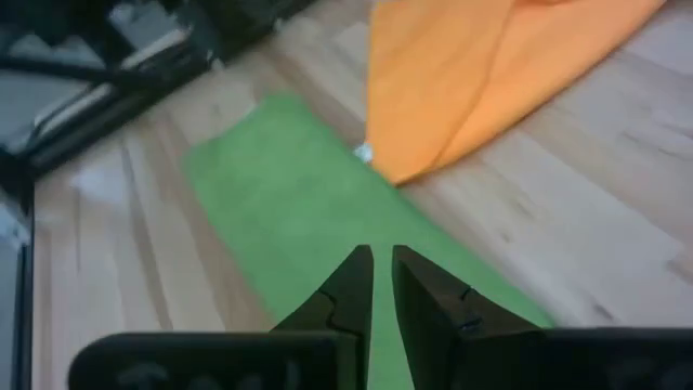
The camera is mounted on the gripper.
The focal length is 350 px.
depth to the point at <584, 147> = 28.7 centimeters.
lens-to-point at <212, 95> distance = 47.5 centimeters.
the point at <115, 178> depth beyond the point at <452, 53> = 6.1 centimeters.
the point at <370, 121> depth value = 36.5 centimeters.
